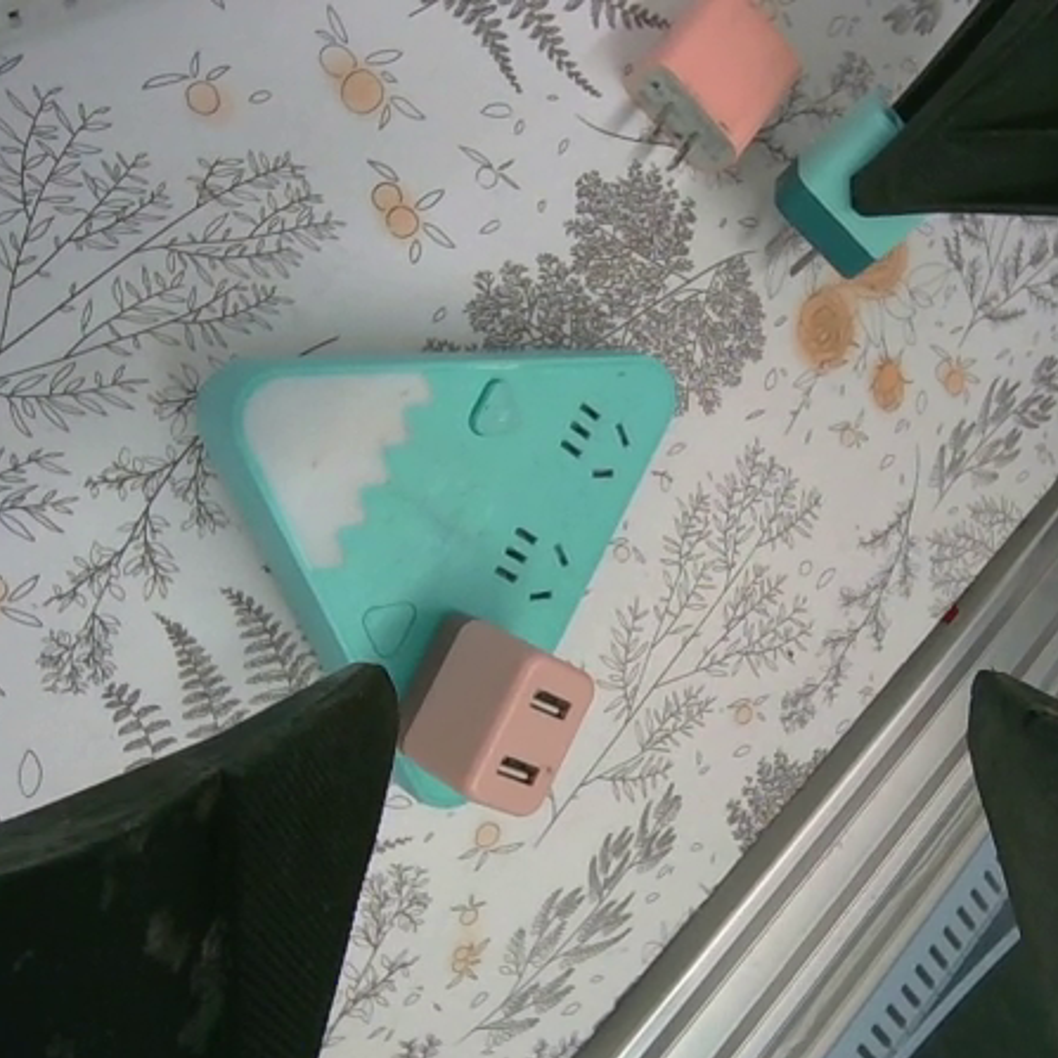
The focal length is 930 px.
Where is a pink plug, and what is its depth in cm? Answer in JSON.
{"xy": [493, 711], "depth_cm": 22.7}
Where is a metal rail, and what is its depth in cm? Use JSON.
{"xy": [730, 1023], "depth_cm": 37.2}
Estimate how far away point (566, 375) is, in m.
0.268
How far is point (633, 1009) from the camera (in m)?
0.347
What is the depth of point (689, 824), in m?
0.352
